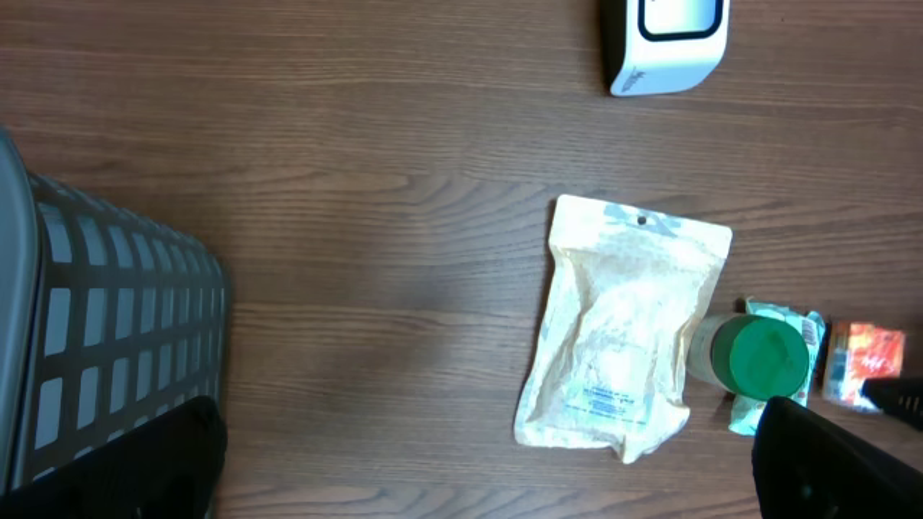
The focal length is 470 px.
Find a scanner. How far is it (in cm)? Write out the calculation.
Pixel: (664, 41)
Edges: (599, 48), (726, 48)
Apparent span = 726 - 599 = 127 px
True span ~ 10.8 cm
Depth = focal length * true span / apparent span = 470 * 10.8 / 127 = 40.0 cm
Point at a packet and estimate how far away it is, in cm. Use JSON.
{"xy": [863, 358], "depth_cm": 41.4}
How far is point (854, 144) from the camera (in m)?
0.462
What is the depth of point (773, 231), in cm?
45.3
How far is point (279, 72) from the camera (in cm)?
42.8
